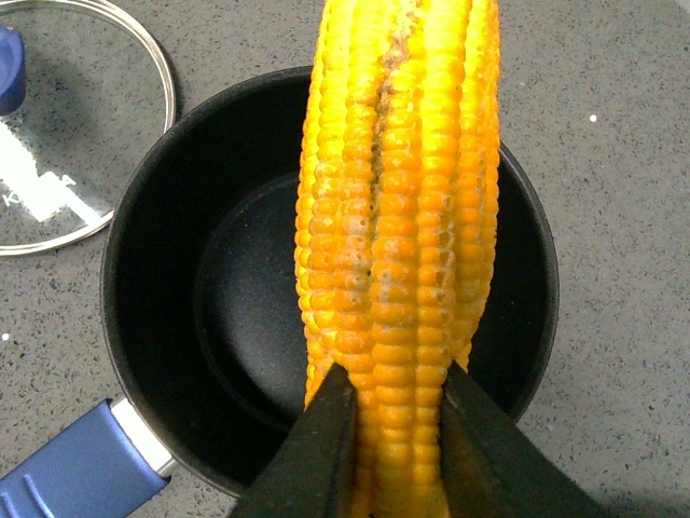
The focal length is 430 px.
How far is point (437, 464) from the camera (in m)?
0.084
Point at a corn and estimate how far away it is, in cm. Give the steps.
Position in the image: (399, 191)
Endpoints: (294, 254), (493, 260)
Size in the image = sqrt((493 - 294)^2 + (260 - 254)^2) = 199 px
Actual size ≈ 4.3 cm
Distance = focal length * actual size / size in the image = 430 * 4.3 / 199 = 9.3 cm
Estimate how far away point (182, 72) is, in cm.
27.4
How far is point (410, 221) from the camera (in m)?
0.084
